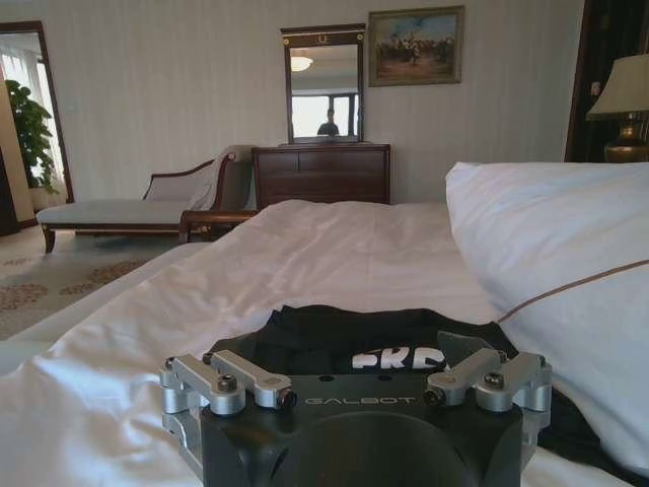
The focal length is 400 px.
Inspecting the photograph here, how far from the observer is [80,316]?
1114mm

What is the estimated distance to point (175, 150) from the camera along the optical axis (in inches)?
152.47

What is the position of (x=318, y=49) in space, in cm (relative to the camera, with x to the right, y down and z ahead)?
(-6.6, -172.7, 344.8)

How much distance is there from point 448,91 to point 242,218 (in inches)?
95.63

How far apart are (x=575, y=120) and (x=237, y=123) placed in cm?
292.2

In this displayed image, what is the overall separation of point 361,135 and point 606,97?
1885mm

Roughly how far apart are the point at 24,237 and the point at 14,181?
78.6 cm

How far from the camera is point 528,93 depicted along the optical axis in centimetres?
337.2

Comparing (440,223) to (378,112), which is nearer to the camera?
(440,223)

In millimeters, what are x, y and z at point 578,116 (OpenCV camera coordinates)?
(2060, -1079, 3236)

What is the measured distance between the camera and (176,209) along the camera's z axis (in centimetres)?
340.6

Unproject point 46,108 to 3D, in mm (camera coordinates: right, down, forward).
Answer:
(-3222, -1609, 4542)

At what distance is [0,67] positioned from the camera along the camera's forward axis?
4.105 m

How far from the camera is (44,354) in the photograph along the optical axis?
20.53 inches

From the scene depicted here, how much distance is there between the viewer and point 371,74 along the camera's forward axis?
11.413ft

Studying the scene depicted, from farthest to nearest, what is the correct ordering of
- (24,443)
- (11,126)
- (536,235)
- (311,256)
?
(11,126), (311,256), (536,235), (24,443)

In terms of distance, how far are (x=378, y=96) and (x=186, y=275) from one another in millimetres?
3122

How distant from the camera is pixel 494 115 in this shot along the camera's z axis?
11.319 feet

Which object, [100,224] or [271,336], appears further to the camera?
[100,224]

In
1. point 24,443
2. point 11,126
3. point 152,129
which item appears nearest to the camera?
point 24,443

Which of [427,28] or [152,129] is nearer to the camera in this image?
[427,28]

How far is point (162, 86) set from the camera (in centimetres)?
372.8

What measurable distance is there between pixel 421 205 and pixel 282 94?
2.385m
